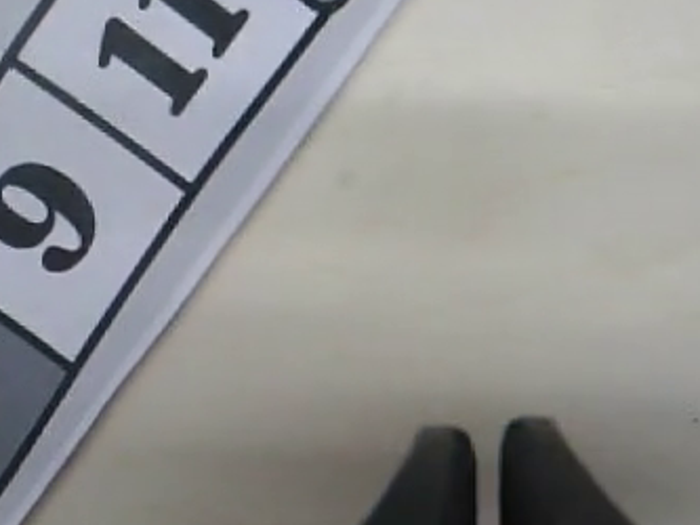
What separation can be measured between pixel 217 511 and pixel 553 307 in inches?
3.31

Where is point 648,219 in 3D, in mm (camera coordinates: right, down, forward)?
(61, -9, 209)

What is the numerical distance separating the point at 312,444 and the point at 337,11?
90 mm

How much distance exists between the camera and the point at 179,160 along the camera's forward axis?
0.218 meters

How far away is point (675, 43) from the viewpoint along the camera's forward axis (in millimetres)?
204

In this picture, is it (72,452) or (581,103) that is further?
(72,452)

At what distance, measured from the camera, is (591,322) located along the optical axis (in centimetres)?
21.3

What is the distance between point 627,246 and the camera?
0.688 feet

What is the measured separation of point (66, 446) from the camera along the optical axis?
22.8cm

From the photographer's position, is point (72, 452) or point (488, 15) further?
point (72, 452)

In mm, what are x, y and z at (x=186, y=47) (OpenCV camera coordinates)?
(-33, -44, 214)

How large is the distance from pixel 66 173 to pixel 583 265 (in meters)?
0.108

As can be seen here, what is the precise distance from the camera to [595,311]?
0.212 m

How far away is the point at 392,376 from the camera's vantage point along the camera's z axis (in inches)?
8.60

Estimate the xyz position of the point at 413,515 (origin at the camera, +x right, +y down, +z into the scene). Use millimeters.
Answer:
(6, 24, 100)

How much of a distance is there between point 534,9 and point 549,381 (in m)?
0.077

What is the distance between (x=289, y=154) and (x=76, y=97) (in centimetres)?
4.5

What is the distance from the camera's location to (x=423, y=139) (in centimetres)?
21.2

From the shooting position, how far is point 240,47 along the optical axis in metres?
0.213
